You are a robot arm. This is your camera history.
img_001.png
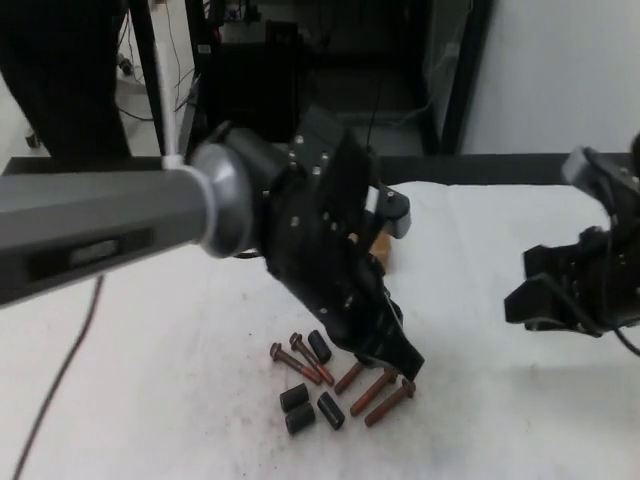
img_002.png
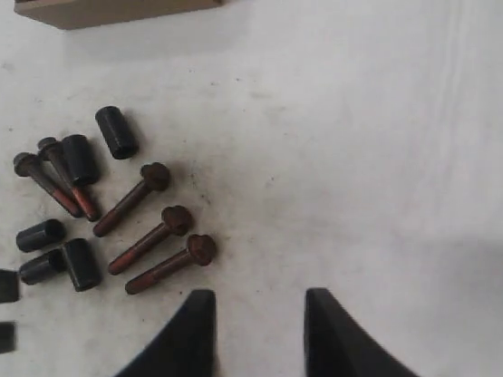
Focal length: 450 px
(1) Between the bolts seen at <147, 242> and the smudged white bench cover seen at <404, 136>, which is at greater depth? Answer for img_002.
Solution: bolts
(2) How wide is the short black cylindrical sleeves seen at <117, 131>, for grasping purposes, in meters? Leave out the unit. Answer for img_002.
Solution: 0.019
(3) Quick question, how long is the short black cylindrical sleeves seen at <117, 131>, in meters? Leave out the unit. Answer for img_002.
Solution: 0.038
